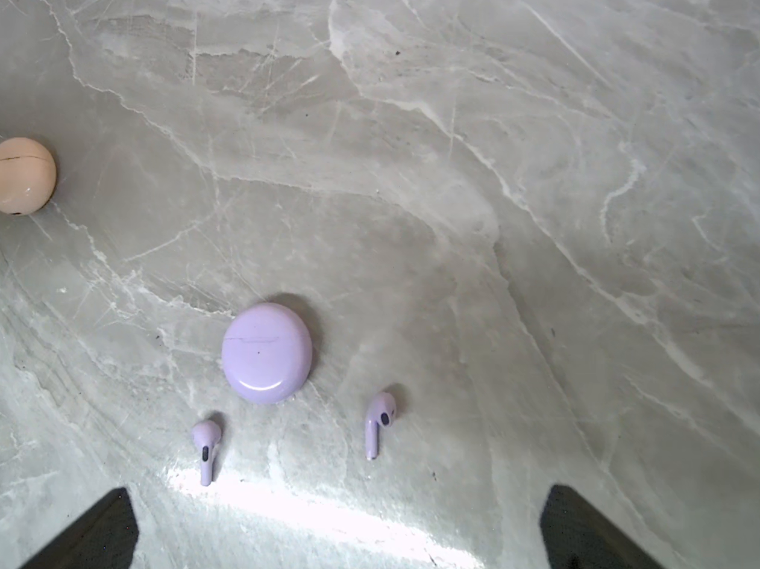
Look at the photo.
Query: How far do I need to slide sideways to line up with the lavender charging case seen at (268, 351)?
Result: Left 34 millimetres
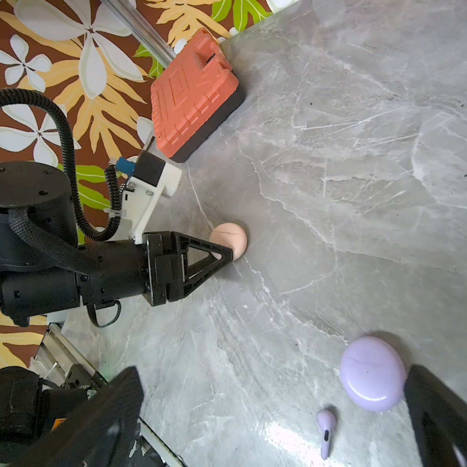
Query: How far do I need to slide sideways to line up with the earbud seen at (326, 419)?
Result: Right 46 millimetres
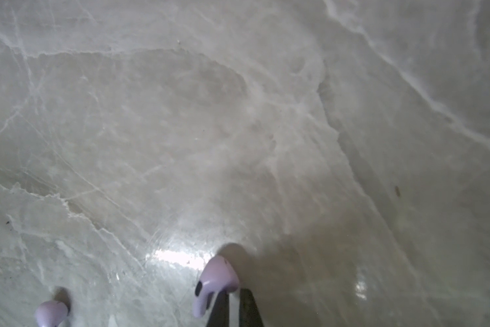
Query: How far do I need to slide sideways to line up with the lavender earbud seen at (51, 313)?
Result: Left 101 millimetres
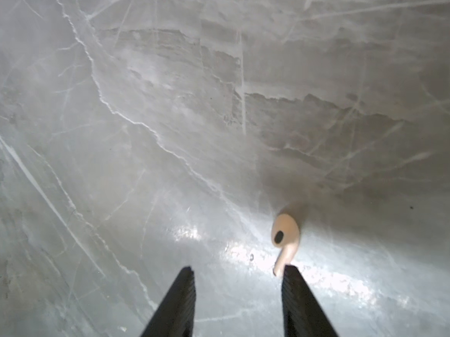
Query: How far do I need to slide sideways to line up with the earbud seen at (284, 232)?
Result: Right 25 millimetres
